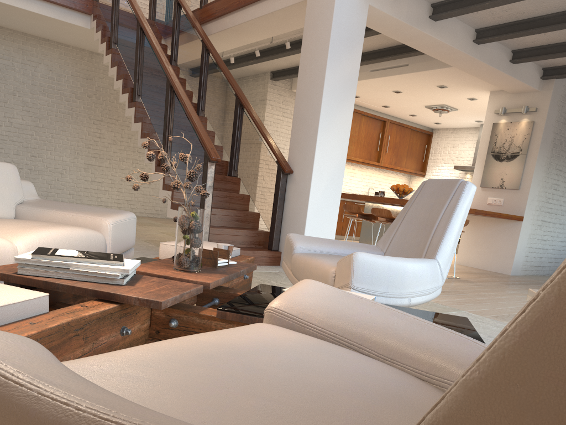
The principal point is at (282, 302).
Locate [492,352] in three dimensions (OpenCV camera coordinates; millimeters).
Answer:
(170, 41, 390)

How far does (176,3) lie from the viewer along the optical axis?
700 centimetres

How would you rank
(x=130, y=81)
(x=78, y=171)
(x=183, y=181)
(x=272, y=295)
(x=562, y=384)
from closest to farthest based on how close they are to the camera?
(x=562, y=384) → (x=272, y=295) → (x=183, y=181) → (x=130, y=81) → (x=78, y=171)

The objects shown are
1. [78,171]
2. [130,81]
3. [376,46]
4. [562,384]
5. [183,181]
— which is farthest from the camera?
[78,171]

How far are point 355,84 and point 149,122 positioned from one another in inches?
100

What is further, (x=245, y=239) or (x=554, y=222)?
(x=554, y=222)

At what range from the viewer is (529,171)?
288 inches

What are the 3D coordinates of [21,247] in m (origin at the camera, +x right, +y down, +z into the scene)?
(-1.31, -0.27, 2.40)

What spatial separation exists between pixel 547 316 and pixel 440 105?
9.92 m

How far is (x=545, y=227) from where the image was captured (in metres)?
7.90

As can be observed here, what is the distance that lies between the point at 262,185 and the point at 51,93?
209 inches

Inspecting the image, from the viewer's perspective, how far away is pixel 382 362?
1.10m

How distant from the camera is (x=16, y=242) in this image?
240cm

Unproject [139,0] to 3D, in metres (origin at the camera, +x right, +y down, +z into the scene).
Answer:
(-2.66, -5.59, 8.92)

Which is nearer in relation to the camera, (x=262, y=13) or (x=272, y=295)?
(x=272, y=295)

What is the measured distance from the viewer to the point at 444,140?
37.8 feet

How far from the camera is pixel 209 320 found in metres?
1.77

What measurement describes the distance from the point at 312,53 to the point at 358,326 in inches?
178

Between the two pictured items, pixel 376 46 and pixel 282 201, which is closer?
pixel 282 201

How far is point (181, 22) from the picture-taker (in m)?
6.98

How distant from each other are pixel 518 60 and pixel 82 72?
7.16 m

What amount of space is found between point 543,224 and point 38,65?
887 cm

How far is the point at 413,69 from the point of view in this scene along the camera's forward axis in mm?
7271
